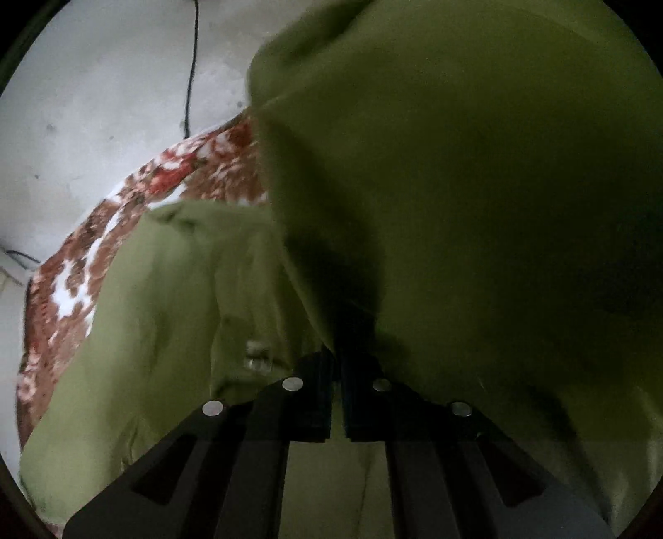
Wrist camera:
(1) How far away from the viewer does the spot at pixel 160,132 sit in cm? Round it. Reply in plain English.
Solution: The z-distance from the camera to the spot at pixel 160,132 is 42 centimeters.
(2) How far is the spot at pixel 175,331 from where the picture was taken in cm? Round it. Reply in plain English.
Solution: The depth of the spot at pixel 175,331 is 20 centimeters.
(3) which one closer to camera, the spot at pixel 158,224 or the spot at pixel 227,80? Reply in plain English.
Solution: The nearer to the camera, of the spot at pixel 158,224 and the spot at pixel 227,80, is the spot at pixel 158,224.
(4) From where this photo was taken, how far away is the spot at pixel 341,476 in cm? Round it. Reply in plain English.
Solution: The distance from the camera to the spot at pixel 341,476 is 13 centimeters.
(5) checking depth order, the spot at pixel 160,235 or the spot at pixel 209,428 nearer the camera? Reply in plain English.
Solution: Of the spot at pixel 160,235 and the spot at pixel 209,428, nearest the camera position is the spot at pixel 209,428.
